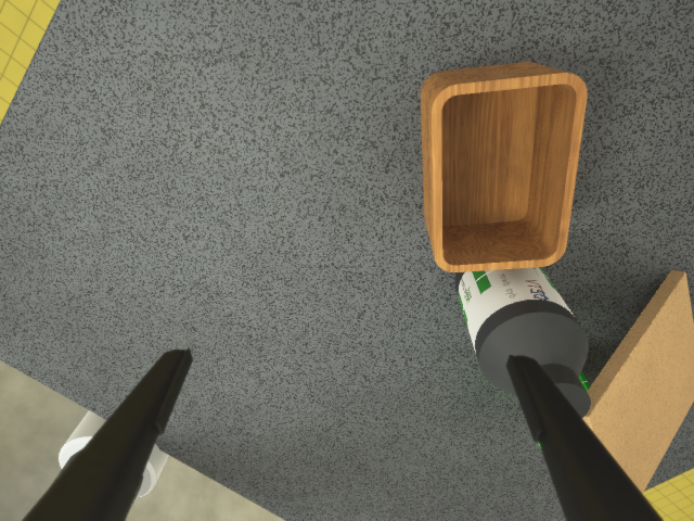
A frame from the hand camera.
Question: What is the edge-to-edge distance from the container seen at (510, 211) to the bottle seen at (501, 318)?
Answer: Roughly 1.1 cm.

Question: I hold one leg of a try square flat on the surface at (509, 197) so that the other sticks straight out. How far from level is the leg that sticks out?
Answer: Roughly 90°.

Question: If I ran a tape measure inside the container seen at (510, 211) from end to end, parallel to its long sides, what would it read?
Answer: Roughly 9.0 cm.

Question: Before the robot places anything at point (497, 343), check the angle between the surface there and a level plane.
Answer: Roughly 57°.

